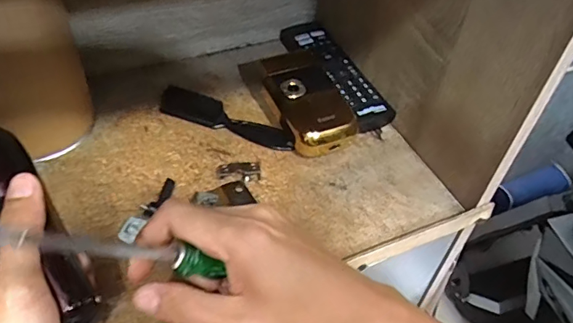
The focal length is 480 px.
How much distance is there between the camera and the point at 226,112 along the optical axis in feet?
1.547

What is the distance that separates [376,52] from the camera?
0.463m

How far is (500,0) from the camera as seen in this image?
1.022 feet

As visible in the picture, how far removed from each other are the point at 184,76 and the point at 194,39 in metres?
0.043

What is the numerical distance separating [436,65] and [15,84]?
0.333 m

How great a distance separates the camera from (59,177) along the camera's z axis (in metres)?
0.402

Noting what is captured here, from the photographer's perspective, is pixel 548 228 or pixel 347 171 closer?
pixel 347 171

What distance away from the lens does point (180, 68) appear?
519mm

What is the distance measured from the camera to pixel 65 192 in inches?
15.47

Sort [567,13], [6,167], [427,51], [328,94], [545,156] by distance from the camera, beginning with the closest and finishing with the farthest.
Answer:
[567,13], [6,167], [427,51], [328,94], [545,156]

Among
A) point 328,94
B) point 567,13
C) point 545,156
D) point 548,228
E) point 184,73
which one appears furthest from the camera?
point 545,156

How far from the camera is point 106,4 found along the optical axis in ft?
1.518

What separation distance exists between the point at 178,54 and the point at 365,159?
0.238 m

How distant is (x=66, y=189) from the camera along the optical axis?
15.55 inches

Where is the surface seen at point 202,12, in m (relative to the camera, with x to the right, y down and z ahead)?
(-0.087, -0.155, 0.495)

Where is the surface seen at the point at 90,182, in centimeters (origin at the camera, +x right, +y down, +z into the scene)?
(-16.6, 1.7, 40.3)

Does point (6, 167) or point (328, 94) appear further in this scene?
point (328, 94)

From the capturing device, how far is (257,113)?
47.3 cm

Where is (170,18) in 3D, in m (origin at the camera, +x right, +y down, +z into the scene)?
(-0.118, -0.146, 0.489)

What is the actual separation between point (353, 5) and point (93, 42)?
0.263 m

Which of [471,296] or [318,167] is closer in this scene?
[318,167]

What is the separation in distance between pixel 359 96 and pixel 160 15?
0.217 metres

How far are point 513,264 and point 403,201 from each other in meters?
0.922
